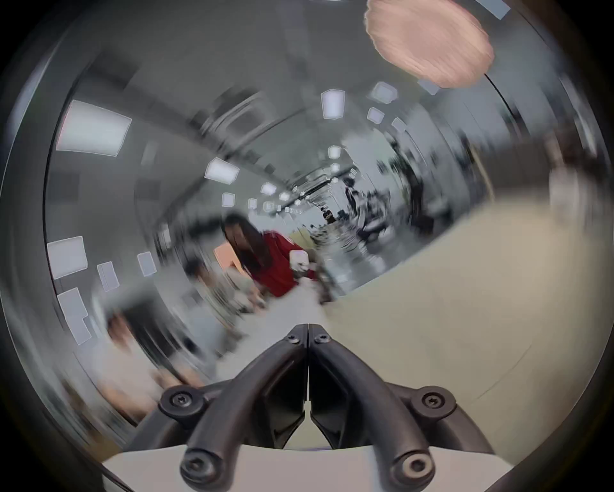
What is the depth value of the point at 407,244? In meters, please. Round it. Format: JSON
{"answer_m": 2.26}
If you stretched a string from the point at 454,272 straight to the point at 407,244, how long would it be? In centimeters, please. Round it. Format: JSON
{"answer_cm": 200}
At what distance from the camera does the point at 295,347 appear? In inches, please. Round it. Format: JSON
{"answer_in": 3}
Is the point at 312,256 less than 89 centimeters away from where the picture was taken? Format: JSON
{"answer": false}
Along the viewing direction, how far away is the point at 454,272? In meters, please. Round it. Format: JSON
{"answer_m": 0.47}
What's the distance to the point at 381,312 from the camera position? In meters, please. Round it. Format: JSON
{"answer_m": 0.57}
